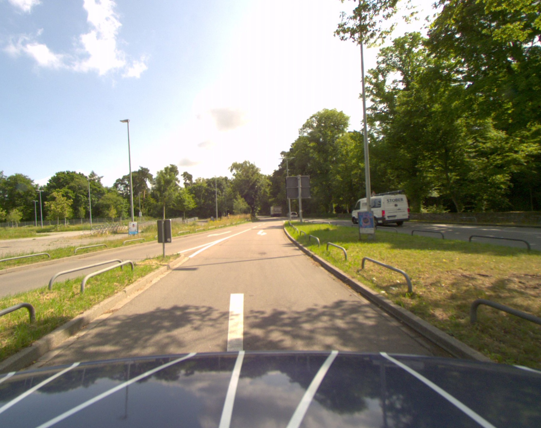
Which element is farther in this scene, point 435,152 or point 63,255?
point 435,152

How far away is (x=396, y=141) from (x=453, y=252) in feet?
72.2

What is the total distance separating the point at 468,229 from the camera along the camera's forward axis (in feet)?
58.8

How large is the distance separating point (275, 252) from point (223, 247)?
3101mm

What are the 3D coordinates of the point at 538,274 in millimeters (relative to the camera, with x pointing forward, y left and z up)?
(5955, -5138, -1179)

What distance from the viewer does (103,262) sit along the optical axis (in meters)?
10.0

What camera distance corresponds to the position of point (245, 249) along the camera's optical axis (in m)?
12.4

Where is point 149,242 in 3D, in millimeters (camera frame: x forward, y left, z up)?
(15873, 7347, -1699)

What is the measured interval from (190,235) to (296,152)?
4810 centimetres

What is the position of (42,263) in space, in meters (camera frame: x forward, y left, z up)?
(9.50, 8.60, -1.88)

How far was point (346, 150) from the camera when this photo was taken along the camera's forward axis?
4782 cm

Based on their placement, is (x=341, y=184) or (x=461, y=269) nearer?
(x=461, y=269)

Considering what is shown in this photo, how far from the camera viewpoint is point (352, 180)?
4811cm

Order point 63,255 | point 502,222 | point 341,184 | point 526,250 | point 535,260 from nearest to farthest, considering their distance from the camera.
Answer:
point 535,260 → point 526,250 → point 63,255 → point 502,222 → point 341,184

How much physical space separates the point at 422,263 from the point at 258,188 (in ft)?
177

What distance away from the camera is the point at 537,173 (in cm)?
2906

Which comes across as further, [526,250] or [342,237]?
[342,237]

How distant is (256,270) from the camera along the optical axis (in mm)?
7942

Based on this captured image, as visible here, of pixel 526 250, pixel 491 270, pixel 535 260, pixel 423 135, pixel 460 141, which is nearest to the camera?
pixel 491 270

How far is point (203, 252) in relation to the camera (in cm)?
1148

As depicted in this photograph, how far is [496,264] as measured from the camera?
705 centimetres

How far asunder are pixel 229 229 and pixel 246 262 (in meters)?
19.1

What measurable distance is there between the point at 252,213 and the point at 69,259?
5251 cm
